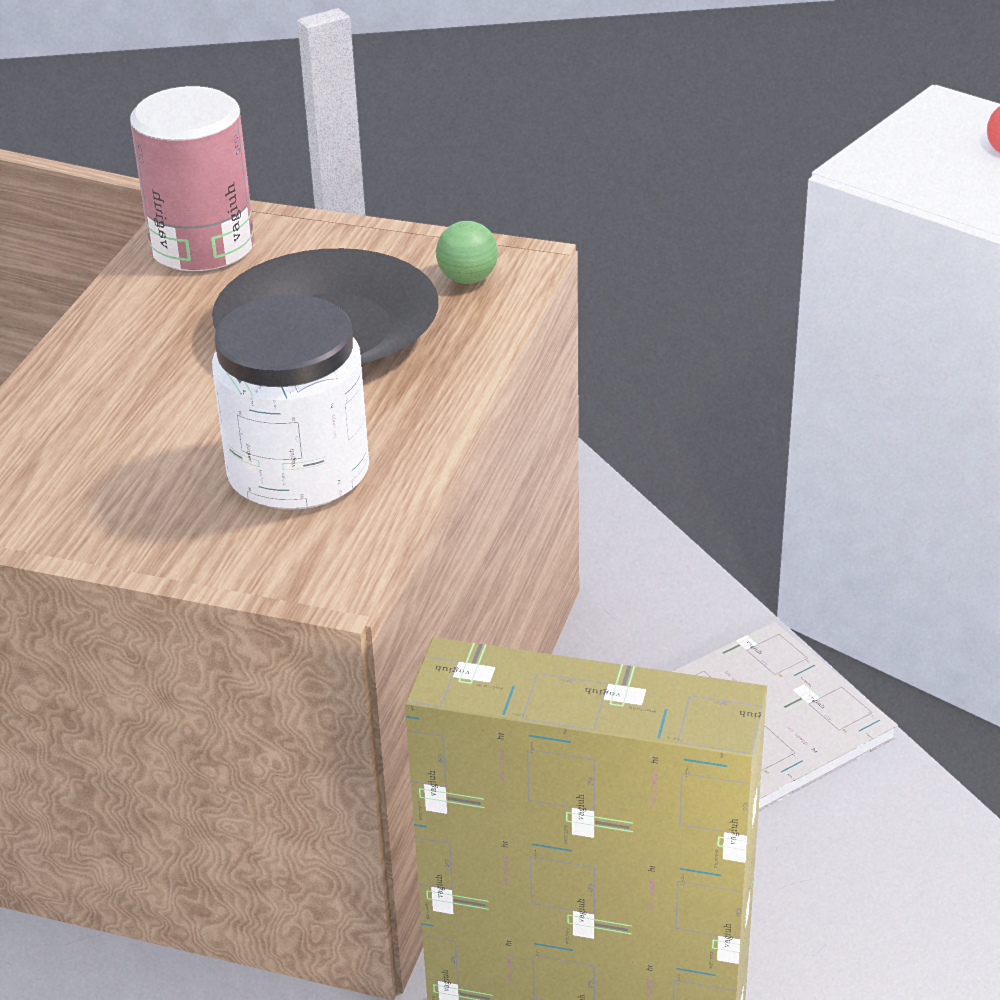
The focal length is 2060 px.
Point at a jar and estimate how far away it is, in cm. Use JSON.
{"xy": [290, 401], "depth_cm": 116.9}
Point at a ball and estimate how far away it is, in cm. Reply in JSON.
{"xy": [467, 252], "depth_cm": 139.0}
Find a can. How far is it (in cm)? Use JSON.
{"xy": [193, 178], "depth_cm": 139.2}
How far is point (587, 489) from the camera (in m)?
1.746
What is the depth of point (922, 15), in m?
4.358
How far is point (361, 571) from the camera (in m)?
1.176
